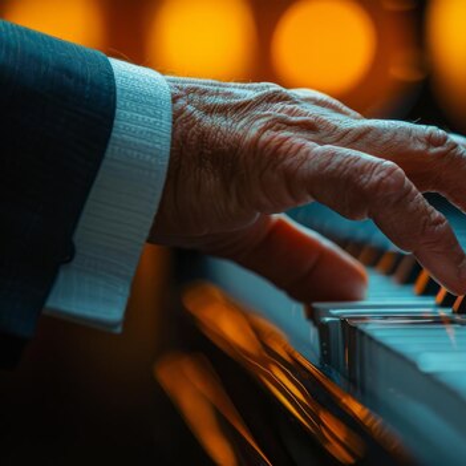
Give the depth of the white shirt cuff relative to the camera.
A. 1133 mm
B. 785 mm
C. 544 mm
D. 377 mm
C. 544 mm
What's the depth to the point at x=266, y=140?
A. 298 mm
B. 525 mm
B. 525 mm
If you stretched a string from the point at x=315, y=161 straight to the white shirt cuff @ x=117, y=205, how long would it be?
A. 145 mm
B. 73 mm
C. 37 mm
B. 73 mm
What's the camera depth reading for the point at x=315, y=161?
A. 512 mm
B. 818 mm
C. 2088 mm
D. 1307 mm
A. 512 mm
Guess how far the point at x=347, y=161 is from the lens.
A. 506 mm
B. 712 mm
A. 506 mm
